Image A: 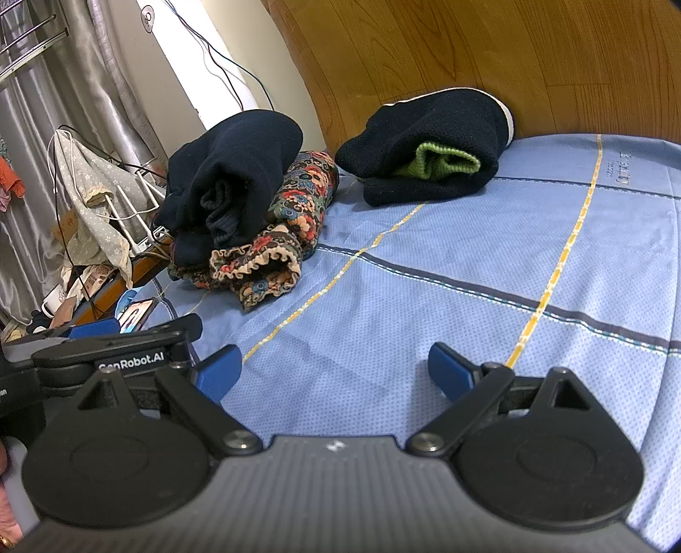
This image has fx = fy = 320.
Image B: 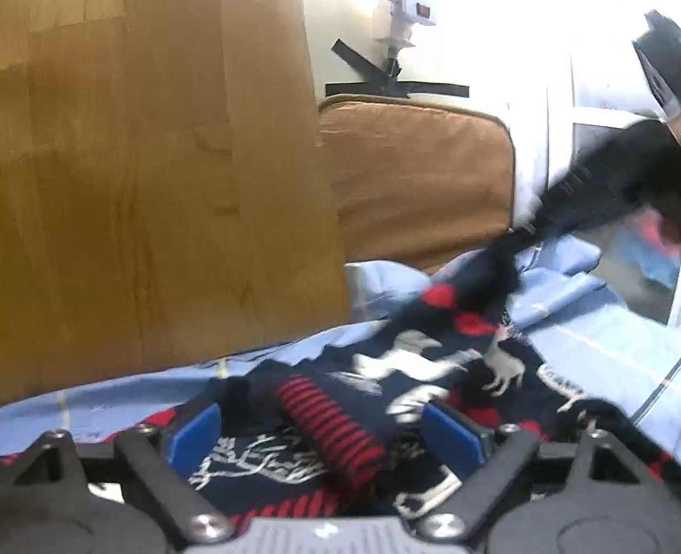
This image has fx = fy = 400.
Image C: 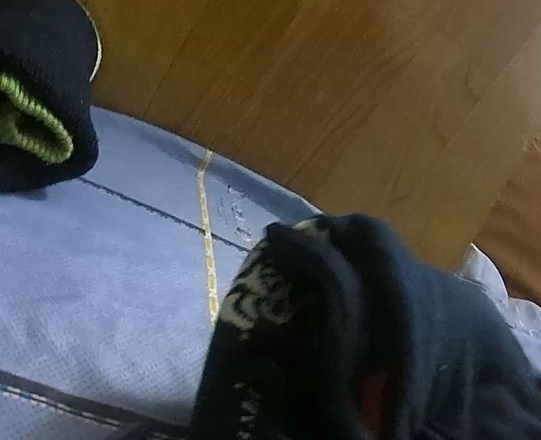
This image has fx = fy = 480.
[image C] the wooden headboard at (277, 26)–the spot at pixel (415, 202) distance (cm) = 23.0
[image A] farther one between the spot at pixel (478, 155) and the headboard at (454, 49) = headboard at (454, 49)
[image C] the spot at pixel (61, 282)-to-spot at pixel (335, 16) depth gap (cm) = 18.9
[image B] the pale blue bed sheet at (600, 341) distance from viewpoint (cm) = 33.1
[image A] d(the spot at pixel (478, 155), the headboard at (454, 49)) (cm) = 18.0
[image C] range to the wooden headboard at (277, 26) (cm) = 38.0
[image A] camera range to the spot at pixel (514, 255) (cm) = 20.2
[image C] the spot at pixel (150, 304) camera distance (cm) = 21.7
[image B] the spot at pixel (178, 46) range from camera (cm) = 29.2
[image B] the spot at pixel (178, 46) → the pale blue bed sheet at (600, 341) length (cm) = 47.4
